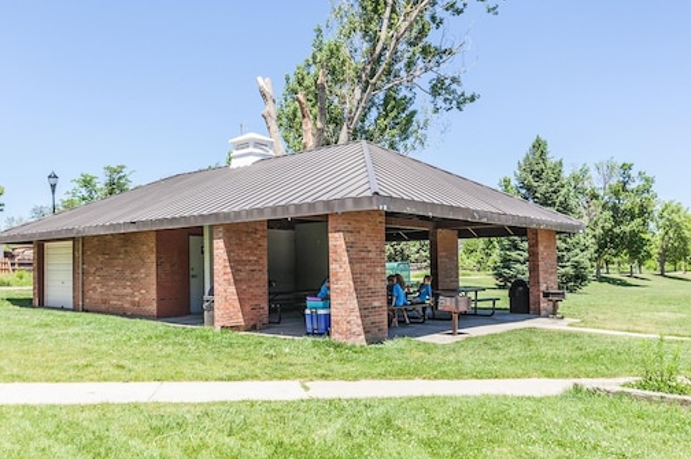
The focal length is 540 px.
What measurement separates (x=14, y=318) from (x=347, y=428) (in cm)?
1272

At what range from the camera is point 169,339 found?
10303 millimetres

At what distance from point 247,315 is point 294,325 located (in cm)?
154

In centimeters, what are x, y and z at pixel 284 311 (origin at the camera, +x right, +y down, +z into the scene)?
(-188, 253, 1638)

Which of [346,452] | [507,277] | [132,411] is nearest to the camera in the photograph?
[346,452]

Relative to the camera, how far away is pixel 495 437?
187 inches

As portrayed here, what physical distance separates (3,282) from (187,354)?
29110 millimetres

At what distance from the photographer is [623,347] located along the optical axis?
9913mm

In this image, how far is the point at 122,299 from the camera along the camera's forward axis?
15.2 m

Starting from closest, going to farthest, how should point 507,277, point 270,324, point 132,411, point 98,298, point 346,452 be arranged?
point 346,452 < point 132,411 < point 270,324 < point 98,298 < point 507,277

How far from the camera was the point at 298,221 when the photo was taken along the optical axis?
15.8 metres

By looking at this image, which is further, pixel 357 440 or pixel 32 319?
pixel 32 319

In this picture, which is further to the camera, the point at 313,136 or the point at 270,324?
the point at 313,136

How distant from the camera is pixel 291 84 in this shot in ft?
115

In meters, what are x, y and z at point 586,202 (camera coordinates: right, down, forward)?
(18.58, -2.11, 42.25)

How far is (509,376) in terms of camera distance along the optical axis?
7.45 m

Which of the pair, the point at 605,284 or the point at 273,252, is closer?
the point at 273,252

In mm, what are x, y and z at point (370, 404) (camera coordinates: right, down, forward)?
(272, 1903, 5802)

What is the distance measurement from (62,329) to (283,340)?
5530 mm

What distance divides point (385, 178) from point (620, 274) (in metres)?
50.1

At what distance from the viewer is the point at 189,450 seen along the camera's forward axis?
4347 millimetres

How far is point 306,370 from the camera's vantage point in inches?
302

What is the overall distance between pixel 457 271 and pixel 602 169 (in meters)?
30.9
